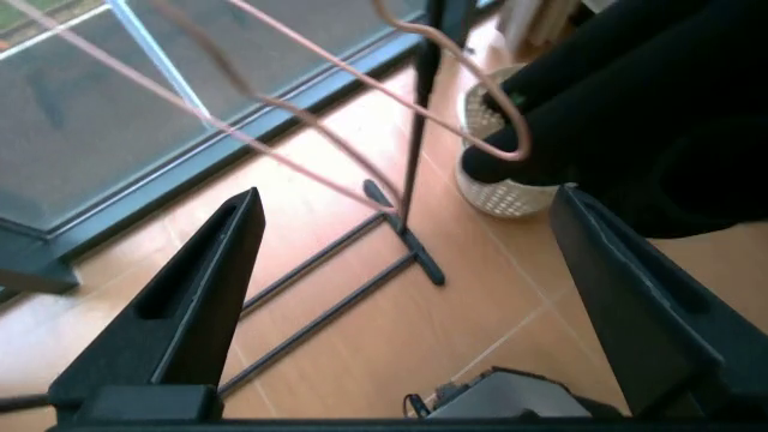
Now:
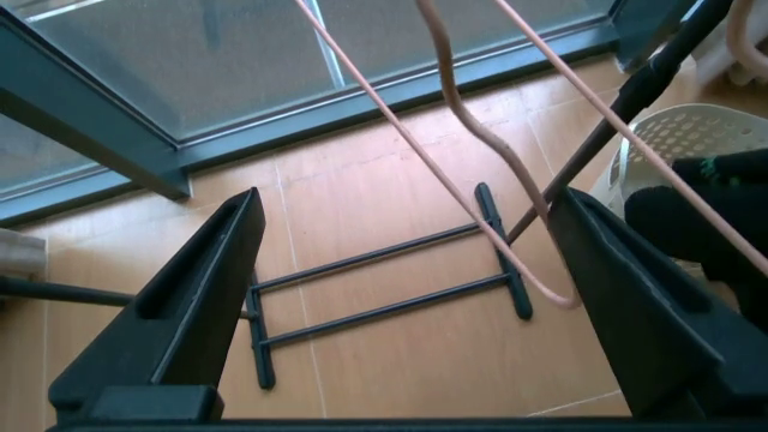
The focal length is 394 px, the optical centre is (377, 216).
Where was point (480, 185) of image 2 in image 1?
[366, 182]
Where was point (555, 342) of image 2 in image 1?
[470, 295]
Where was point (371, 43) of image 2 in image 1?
[223, 83]
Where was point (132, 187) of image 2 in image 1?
[7, 296]
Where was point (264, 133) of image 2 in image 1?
[143, 196]
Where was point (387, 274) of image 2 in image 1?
[308, 289]
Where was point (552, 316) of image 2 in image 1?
[461, 274]
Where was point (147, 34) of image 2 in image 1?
out of view
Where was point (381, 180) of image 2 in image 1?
[275, 206]
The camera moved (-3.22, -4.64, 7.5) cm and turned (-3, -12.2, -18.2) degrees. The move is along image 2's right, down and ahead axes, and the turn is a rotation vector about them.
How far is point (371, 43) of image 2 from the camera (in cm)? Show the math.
In image 1: (223, 83)
Lens distortion: small
Corrected for the turn = (223, 83) rotated by (3, 12.2, 18.2) degrees = (360, 39)
Shift in x = 360 − 371 = -11 px
Pixels from centre = 360 − 377 = -17 px
Depth = (focal length × move right − pixels from centre × move ahead) / shift = (394 × (-3.22) − (-17) × 7.5) / (-11) = (-1268.68 − (-127.5)) / (-11) = -1141.18 / (-11) = 103.7 cm
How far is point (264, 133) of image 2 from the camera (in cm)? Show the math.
In image 1: (143, 196)
Lens distortion: small
Corrected for the turn = (143, 196) rotated by (3, 12.2, 18.2) degrees = (261, 125)
Shift in y = 125 − 133 = -8 px, too small to triangulate
Estimated depth ≈ 120.9 cm
